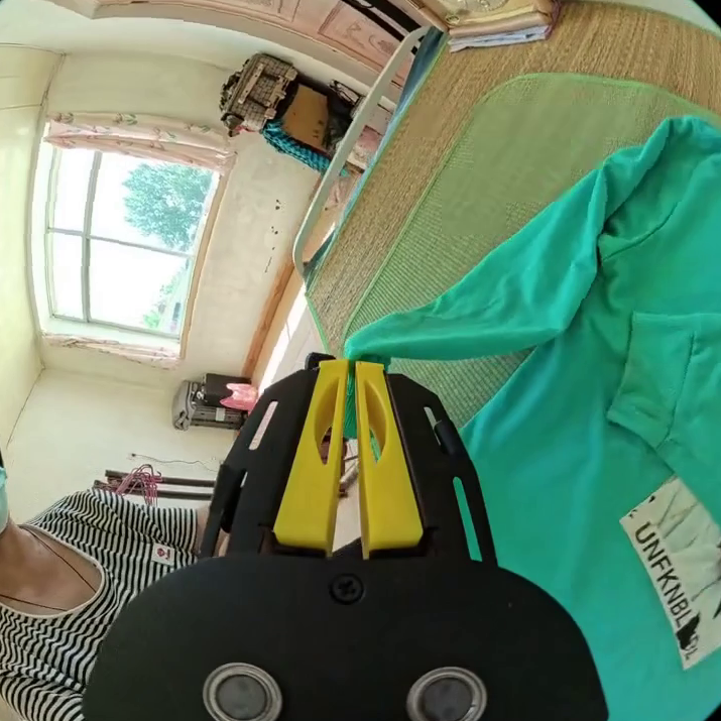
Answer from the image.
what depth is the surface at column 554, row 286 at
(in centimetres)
22.6
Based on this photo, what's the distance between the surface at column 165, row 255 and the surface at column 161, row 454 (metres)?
2.264
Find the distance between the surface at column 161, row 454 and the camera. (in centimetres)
273.6
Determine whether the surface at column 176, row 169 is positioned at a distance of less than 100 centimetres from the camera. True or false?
false
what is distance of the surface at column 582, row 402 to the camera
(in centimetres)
21.3
